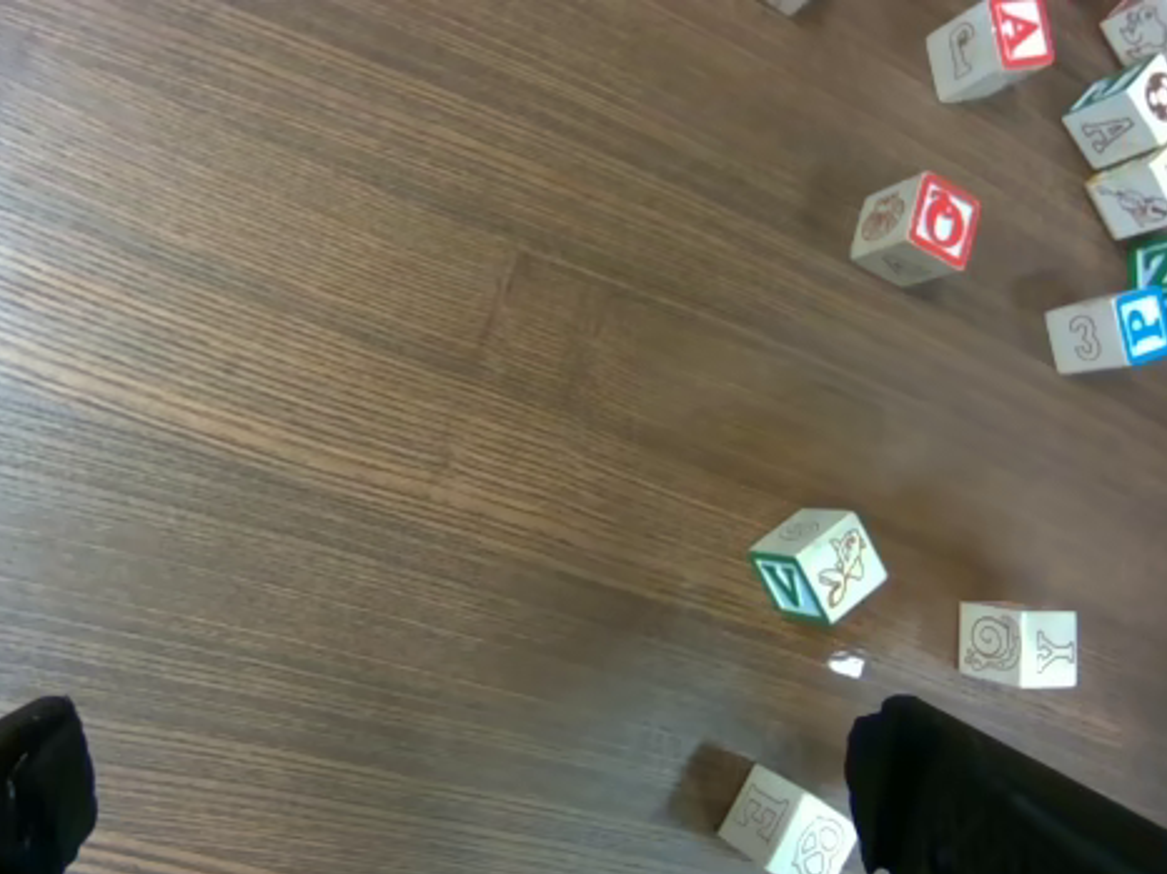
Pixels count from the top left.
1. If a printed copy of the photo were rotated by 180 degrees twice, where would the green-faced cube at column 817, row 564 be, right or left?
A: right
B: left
A
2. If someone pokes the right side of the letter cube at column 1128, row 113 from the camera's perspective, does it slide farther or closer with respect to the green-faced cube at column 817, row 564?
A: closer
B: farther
A
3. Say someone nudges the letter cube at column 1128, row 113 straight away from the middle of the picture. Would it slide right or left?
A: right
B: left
A
